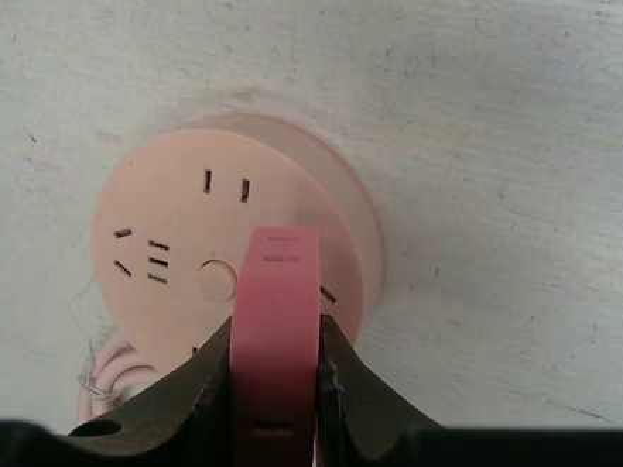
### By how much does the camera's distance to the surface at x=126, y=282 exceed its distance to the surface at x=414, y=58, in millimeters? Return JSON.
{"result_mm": 27}

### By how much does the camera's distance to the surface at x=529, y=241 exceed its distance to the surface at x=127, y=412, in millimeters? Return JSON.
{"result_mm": 96}

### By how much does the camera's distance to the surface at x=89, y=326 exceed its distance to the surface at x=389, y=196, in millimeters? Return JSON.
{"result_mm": 64}

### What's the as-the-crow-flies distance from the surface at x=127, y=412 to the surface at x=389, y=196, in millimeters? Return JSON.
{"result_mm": 124}

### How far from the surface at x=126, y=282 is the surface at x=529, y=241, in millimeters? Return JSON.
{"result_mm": 139}

